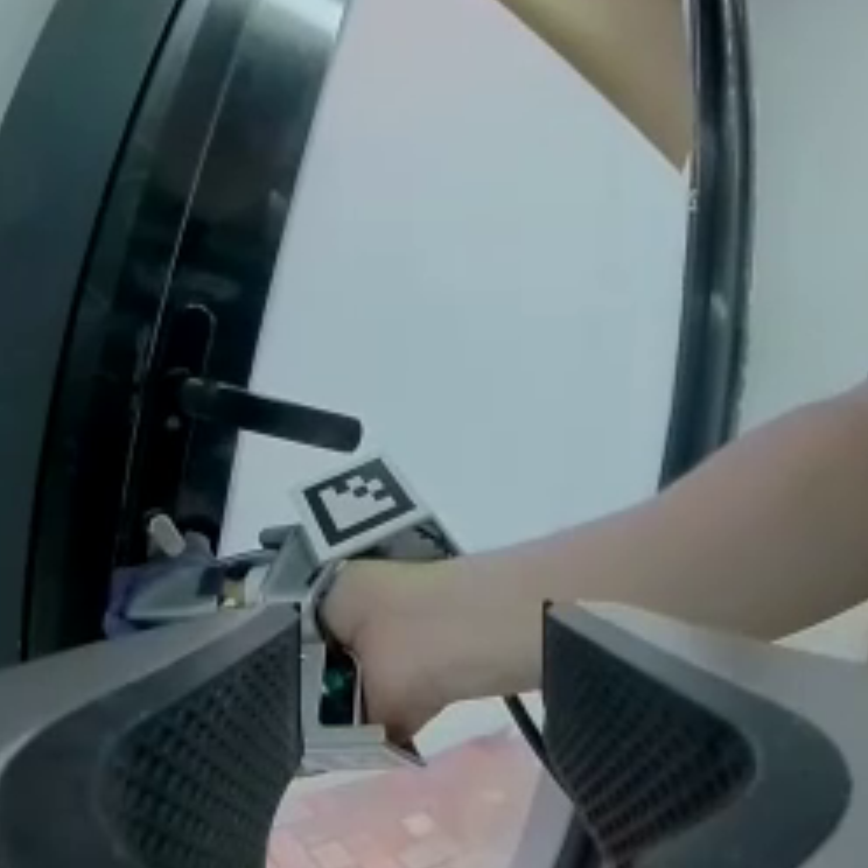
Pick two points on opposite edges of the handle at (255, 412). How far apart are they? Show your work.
True size ≈ 11.5 cm
Edge pixels: (177, 395), (362, 437)
Size in the image = √((362 - 177)² + (437 - 395)²) = 190 px
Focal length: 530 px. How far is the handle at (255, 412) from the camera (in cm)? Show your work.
Distance from the camera = focal length · true size / size in the image = 530 · 11.5 / 190 = 32.1 cm
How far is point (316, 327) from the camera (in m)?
0.403
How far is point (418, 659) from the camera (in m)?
0.231
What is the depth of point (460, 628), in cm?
23.3
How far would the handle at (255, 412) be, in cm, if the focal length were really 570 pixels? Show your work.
Distance from the camera = focal length · true size / size in the image = 570 · 11.5 / 190 = 34.5 cm
